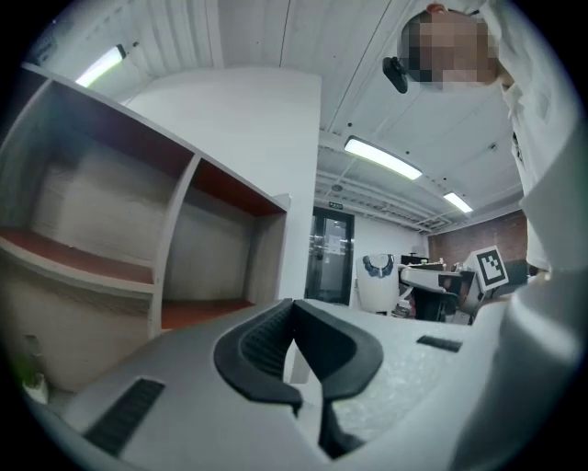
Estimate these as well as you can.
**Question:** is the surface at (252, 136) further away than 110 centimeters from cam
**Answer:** No

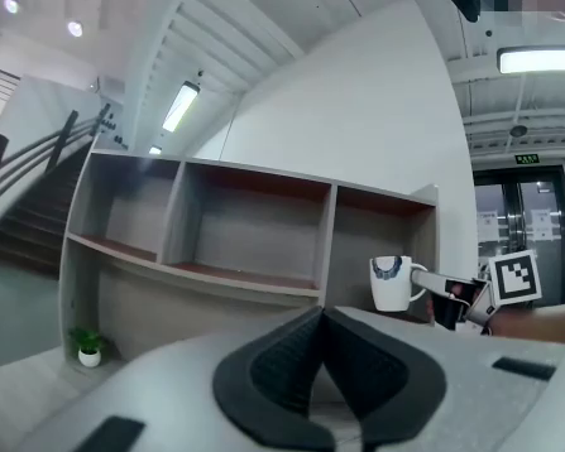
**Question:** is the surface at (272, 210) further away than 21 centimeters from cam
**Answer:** Yes

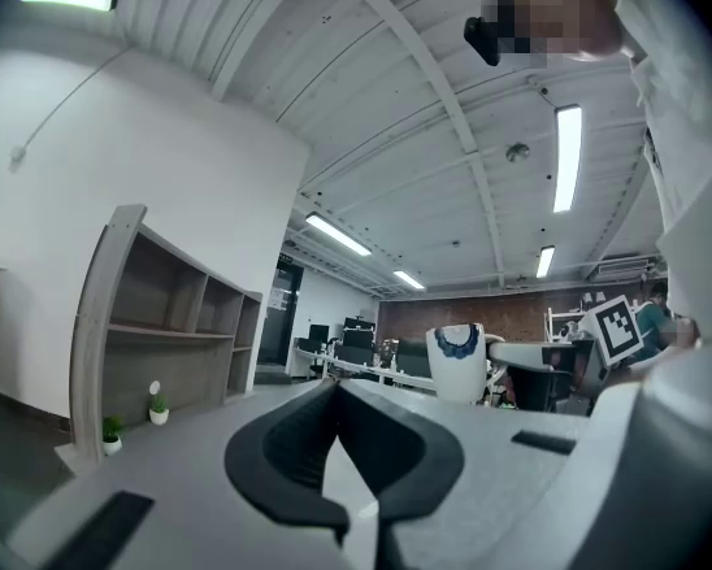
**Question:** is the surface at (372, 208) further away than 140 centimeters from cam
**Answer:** Yes

